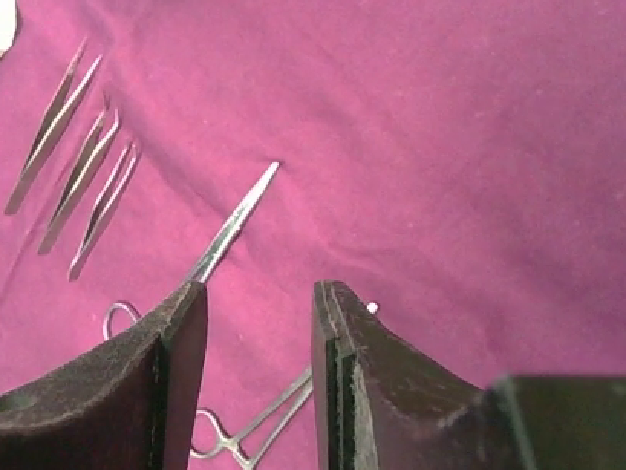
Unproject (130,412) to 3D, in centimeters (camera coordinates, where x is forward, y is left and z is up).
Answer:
(7.3, 2.2, -2.2)

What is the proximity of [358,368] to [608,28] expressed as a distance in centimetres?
17.2

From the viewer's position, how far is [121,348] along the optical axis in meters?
0.10

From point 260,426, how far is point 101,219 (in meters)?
0.15

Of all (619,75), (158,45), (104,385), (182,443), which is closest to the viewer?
(104,385)

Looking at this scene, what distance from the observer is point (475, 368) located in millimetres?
235

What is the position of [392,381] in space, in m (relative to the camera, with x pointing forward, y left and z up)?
(0.082, -0.011, -0.020)

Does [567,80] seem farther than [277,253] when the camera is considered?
No

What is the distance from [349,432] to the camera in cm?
8.2

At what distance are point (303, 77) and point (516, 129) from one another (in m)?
0.10

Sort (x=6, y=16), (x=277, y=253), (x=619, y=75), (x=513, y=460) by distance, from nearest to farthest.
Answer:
(x=513, y=460) → (x=619, y=75) → (x=277, y=253) → (x=6, y=16)

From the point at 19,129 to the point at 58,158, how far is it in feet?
0.15

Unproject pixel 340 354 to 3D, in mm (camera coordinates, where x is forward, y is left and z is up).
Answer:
(96, -4, -19)

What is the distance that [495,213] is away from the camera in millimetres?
227

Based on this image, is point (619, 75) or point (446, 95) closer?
point (619, 75)

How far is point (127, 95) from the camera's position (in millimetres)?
319

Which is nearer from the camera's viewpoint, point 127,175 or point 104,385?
point 104,385

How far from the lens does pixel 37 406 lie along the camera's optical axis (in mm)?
68

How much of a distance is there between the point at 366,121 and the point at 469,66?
47mm

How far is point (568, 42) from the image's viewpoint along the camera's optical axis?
0.21m

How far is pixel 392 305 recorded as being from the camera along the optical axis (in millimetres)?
251

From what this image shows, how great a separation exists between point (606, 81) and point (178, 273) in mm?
215

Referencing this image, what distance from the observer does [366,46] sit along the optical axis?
0.25m
